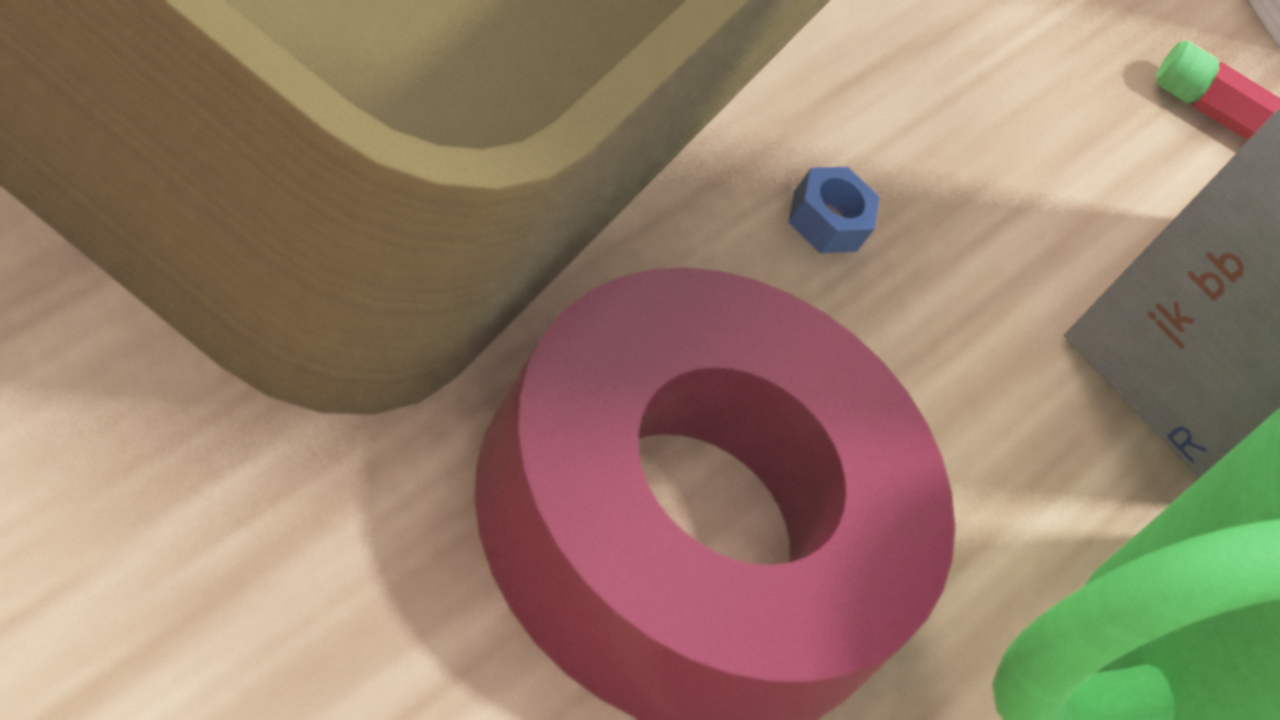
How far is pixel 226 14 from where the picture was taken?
0.275 meters

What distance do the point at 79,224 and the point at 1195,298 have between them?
17.3cm

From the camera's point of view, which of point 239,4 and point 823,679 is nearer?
point 823,679

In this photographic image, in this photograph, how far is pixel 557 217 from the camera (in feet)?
0.988

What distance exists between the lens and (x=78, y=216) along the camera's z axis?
30.9 centimetres

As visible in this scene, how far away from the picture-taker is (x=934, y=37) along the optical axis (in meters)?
0.410

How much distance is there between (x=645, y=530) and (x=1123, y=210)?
0.472 feet

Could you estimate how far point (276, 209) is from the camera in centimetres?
28.5

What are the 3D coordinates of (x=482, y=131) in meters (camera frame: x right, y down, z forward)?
(-0.025, -0.036, 0.351)

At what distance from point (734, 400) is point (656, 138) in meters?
0.041

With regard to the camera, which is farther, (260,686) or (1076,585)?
(1076,585)

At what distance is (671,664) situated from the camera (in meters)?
0.294

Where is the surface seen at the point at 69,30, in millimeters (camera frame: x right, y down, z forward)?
(-73, -42, 286)

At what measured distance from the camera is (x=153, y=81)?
0.283 m

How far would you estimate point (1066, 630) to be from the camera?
0.277 m

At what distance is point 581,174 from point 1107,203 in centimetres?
14.4

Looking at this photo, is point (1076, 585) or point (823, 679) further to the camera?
point (1076, 585)

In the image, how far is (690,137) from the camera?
36.7cm

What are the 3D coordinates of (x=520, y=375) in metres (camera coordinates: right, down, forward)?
(-0.017, 0.002, 0.312)

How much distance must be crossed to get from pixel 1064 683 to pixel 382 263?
0.334 feet

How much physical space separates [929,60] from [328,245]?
0.516 ft
